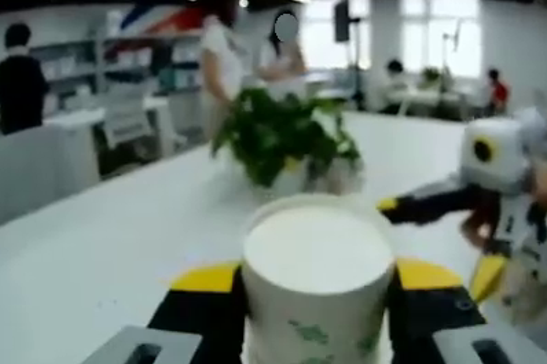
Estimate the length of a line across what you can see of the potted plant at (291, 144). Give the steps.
Physical size ≈ 41.5 cm
Edges: (220, 130), (360, 158)
Size in the image = √((360 − 220)² + (158 − 130)²) = 143 px
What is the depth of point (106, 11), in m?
3.983
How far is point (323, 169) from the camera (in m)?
0.817
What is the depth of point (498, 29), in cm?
424.9
